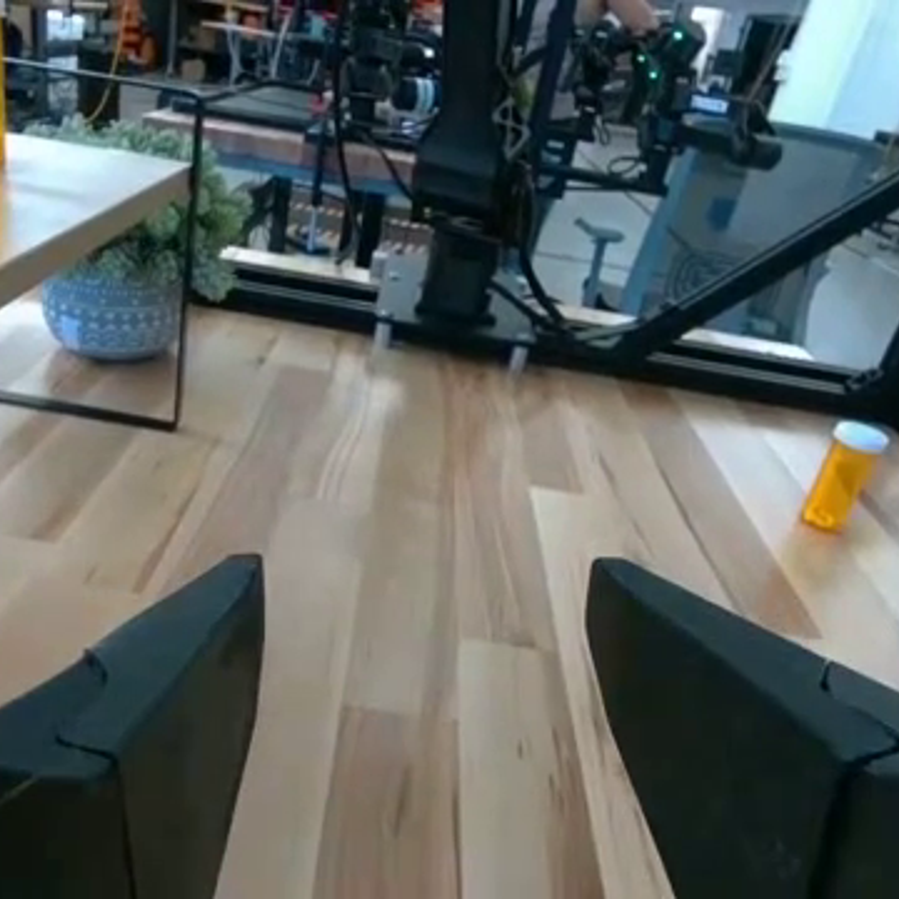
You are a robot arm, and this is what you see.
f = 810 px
**how far sideways is the white cap at (857, 435) from the tool tip
Answer in cm. Number only. Positive means right.**
26.5

**remaining TCP advance to the white cap at (857, 435) (cm)? Number only.**
33.4

